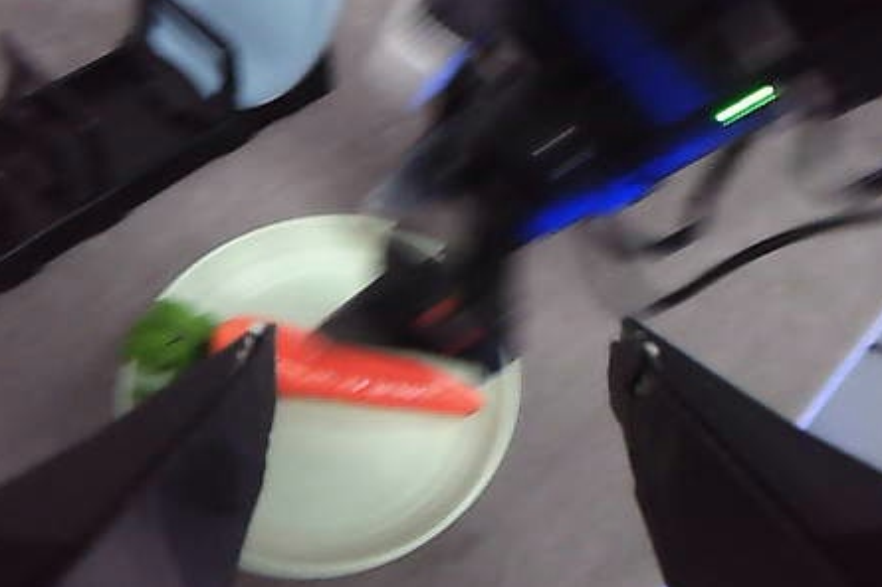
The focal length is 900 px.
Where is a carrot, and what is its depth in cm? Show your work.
Pixel: (324, 367)
Edge pixels: (213, 339), (475, 411)
Span in pixels = sqrt((475 - 213)**2 + (411 - 339)**2) = 272 px
True span ~ 14.4 cm
Depth = focal length * true span / span in pixels = 900 * 14.4 / 272 = 47.6 cm
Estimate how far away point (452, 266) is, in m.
0.35
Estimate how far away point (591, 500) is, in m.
0.46
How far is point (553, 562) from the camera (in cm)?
43.7
